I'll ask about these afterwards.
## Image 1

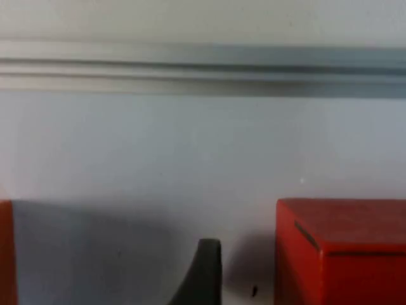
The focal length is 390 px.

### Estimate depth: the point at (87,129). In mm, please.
It's about 133 mm away.

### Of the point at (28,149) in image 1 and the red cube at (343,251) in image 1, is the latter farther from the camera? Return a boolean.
False

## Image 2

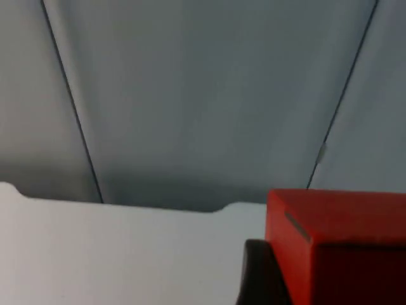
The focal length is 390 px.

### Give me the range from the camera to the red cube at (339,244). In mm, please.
About 74 mm.

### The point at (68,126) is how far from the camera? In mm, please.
Approximately 657 mm.

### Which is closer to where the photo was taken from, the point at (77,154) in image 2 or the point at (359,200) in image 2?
The point at (359,200) in image 2.

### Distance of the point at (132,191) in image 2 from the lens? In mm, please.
The point at (132,191) in image 2 sits about 769 mm away.

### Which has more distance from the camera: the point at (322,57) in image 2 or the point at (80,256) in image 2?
The point at (80,256) in image 2 is the more distant one.

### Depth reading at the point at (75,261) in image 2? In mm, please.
Looks like 621 mm.

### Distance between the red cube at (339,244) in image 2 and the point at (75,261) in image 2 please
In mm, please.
Straight line: 609 mm.

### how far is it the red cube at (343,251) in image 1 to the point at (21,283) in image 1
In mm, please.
Roughly 111 mm in a straight line.

